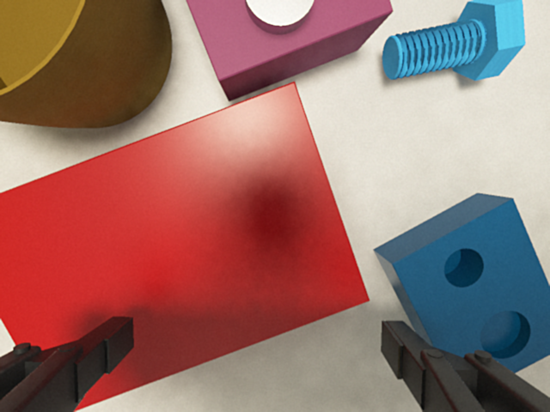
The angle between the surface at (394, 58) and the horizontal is 90°.
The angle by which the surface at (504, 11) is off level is 0°.
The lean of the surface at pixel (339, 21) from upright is 90°.
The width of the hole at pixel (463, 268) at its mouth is 0.020 m.
